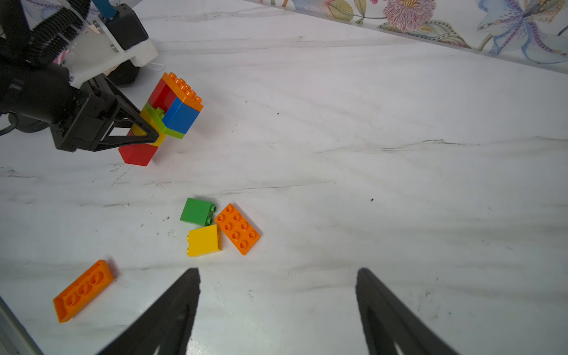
Question: If something struck the green brick at x=198, y=210 on its left as seen in the photo, would the green brick at x=198, y=210 move toward the middle or the edge of the frame?
A) the middle B) the edge
Answer: A) the middle

Question: If the hand sits mid-frame, which side of it, right or left, has less room to spare because of the green brick at x=198, y=210?
A) right B) left
Answer: B) left

